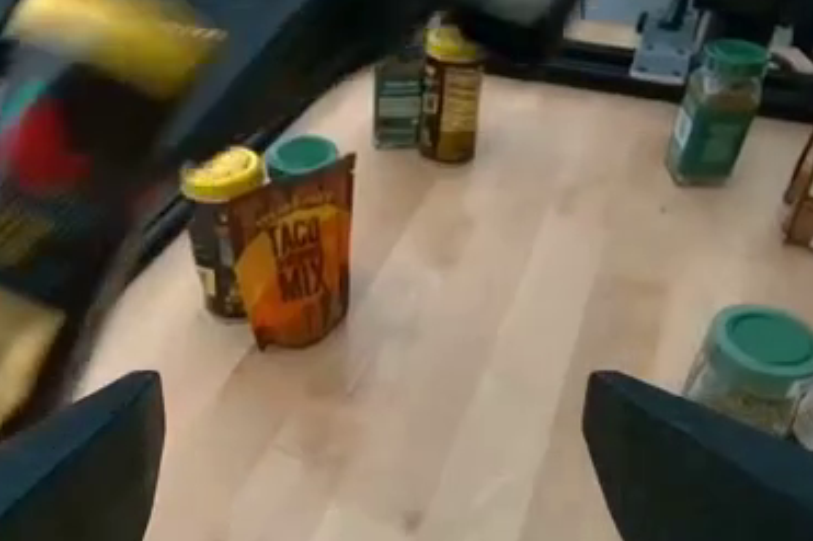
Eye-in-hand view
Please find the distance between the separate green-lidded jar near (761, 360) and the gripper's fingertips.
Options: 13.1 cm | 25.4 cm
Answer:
25.4 cm
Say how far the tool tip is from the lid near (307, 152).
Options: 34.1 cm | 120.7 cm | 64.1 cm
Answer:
34.1 cm
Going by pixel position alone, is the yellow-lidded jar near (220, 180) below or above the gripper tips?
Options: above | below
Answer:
above
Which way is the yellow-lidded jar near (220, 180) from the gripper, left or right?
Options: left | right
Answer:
left
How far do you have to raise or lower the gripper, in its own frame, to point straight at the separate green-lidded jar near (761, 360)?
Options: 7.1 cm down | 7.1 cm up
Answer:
7.1 cm down
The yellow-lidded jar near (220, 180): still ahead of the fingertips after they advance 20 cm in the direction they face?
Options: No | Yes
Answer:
Yes
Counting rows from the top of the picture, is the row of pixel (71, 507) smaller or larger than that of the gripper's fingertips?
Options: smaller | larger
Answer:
larger
